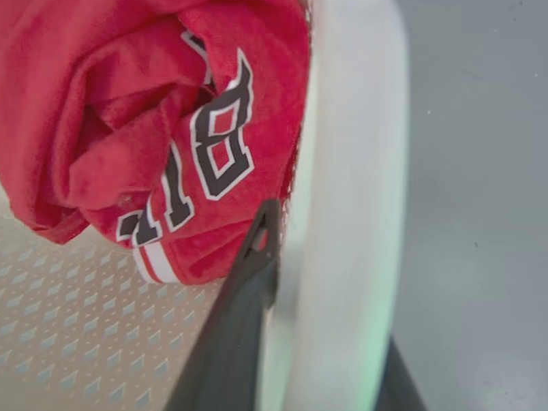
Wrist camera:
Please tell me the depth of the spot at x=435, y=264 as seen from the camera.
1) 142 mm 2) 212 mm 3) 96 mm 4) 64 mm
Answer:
2
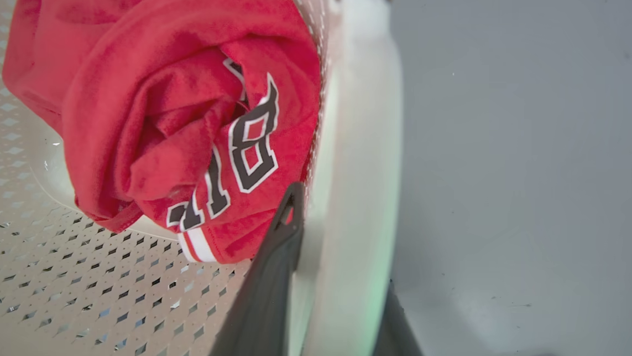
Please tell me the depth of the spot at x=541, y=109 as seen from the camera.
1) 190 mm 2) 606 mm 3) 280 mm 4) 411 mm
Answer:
4
